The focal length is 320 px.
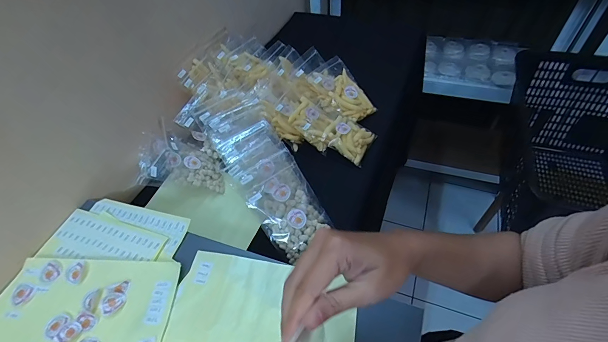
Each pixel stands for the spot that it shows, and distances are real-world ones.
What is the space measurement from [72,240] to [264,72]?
1.421ft

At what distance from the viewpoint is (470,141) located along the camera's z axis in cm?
139.1

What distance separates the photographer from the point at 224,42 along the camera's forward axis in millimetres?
716

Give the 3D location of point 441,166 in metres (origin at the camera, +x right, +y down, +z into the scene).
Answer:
(0.640, -0.023, 1.469)

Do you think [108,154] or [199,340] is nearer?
[199,340]

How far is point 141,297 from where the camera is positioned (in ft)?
1.264

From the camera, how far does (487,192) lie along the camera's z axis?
150.6 centimetres

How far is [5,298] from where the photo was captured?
1.311ft

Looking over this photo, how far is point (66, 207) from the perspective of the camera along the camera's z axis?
0.479 meters

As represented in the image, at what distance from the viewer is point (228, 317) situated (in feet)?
1.182

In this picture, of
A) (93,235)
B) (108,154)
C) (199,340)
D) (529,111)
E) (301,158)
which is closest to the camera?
(199,340)

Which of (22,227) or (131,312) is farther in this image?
(22,227)

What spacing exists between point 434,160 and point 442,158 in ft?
0.122

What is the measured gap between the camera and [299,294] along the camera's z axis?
0.215m

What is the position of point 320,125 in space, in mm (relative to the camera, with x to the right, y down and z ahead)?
(33, -89, 618)

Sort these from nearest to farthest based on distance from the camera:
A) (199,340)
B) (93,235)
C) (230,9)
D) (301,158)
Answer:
(199,340)
(93,235)
(301,158)
(230,9)

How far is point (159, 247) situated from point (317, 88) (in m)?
0.418

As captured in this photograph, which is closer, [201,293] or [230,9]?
[201,293]

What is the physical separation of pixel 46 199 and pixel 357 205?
520mm

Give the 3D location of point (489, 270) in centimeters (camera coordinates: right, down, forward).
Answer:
(17.4, 9.3, 29.6)

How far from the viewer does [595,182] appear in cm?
102.3

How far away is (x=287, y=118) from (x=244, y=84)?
5.62 inches

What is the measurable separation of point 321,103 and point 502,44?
0.973 meters
